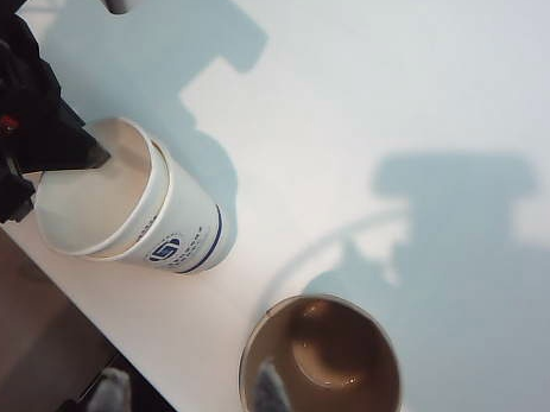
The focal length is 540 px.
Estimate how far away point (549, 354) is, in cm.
31.0
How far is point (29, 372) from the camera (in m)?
1.198
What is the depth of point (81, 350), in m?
1.173
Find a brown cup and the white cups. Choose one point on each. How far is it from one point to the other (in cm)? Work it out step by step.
Brown cup: pixel (327, 368), depth ≈ 32.8 cm
White cups: pixel (160, 220), depth ≈ 26.3 cm
Difference across the image ≈ 13.2 cm
Depth difference = 32.8 - 26.3 = 6.5 cm
Straight-line distance = √(difference across the image² + depth difference²) = √(13.2² + 6.5²) = 14.7 cm
